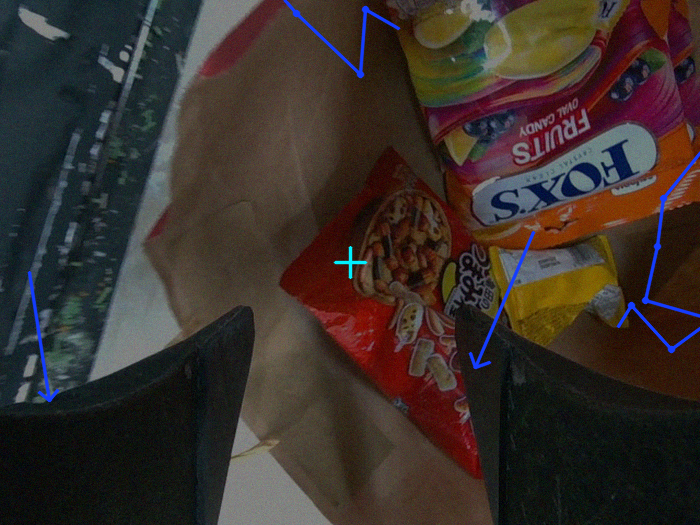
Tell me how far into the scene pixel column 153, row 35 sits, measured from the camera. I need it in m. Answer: 0.191 metres
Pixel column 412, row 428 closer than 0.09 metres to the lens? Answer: no
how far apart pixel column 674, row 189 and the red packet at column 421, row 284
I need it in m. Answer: 0.145 metres
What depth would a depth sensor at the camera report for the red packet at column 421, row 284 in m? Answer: 0.204 metres
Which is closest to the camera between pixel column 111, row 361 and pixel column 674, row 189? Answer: pixel column 111, row 361
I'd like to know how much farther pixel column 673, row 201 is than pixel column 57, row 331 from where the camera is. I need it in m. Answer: 0.040 metres
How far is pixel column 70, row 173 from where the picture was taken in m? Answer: 0.179 metres
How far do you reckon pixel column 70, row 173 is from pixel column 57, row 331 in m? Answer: 0.069 metres
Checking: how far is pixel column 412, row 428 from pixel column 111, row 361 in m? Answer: 0.144 metres
